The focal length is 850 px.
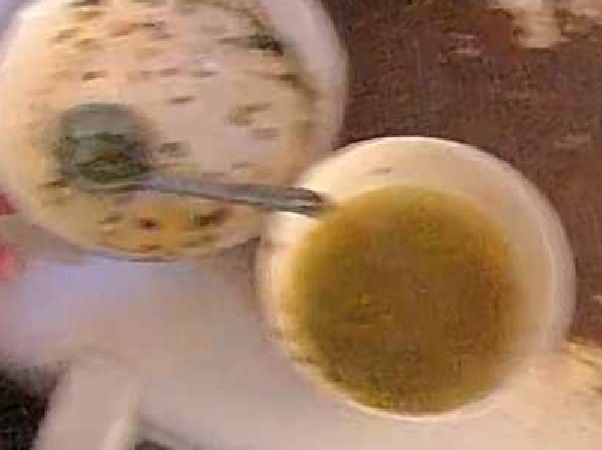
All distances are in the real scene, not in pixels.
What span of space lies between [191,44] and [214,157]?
7.6cm

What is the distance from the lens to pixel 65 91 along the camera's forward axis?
21.19 inches

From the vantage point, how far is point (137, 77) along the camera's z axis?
1.854ft

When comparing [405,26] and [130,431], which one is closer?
[130,431]

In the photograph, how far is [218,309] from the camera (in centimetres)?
52.2

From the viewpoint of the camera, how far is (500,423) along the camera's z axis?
0.484 metres

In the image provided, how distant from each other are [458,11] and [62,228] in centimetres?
30.2

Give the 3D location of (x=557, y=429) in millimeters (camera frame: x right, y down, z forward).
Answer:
(144, 114, 484)

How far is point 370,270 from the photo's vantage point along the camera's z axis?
0.473m

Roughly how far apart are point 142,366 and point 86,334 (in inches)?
1.60

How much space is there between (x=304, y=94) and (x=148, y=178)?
0.366ft

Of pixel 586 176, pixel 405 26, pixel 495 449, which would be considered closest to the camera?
pixel 495 449

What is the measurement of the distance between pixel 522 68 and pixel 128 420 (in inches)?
13.30

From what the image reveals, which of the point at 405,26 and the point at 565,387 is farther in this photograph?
the point at 405,26

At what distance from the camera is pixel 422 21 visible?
585 millimetres

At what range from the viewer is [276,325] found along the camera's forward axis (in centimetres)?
44.3

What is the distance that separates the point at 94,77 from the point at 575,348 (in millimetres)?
343

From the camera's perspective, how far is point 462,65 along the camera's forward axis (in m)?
0.571

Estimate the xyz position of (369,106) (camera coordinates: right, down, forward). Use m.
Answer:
(0.046, -0.080, 0.568)

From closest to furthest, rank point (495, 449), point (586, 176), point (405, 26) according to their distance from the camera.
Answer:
point (495, 449) → point (586, 176) → point (405, 26)

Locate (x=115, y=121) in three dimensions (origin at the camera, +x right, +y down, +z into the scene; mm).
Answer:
(-120, -67, 549)

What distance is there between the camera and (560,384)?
0.492m

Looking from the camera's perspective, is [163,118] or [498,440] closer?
[498,440]
